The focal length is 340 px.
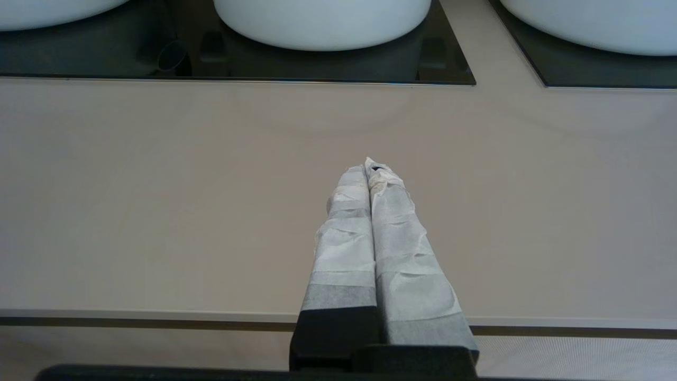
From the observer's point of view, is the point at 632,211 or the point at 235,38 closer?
the point at 632,211

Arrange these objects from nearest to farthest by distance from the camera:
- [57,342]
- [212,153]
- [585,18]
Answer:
[57,342] → [212,153] → [585,18]

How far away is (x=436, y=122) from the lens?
0.359m

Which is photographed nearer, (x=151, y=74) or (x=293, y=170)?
(x=293, y=170)

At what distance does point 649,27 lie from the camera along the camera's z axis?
15.31 inches

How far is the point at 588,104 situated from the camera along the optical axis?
37.6 cm

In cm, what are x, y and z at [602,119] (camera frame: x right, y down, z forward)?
(28.0, -7.8, 36.1)

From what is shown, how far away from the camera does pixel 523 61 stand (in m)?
0.429

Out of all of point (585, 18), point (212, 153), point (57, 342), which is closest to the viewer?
point (57, 342)

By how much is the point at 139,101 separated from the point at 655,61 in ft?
2.042

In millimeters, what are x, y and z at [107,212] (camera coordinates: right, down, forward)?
(-201, 18, 291)

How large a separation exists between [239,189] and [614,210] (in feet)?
1.073

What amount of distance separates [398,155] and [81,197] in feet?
0.954

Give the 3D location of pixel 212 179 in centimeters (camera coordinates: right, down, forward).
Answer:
(-11.8, -1.2, 31.3)

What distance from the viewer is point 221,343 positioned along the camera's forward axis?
24.3cm

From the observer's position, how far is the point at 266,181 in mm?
311

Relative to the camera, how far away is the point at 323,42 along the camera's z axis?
421 mm

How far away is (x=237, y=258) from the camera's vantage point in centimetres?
26.4

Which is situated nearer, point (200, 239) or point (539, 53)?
point (200, 239)

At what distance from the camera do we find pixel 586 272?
10.07 inches

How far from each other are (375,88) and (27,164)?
361 mm

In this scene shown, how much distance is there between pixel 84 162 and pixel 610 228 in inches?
18.73

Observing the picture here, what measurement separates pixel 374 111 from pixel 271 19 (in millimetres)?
175
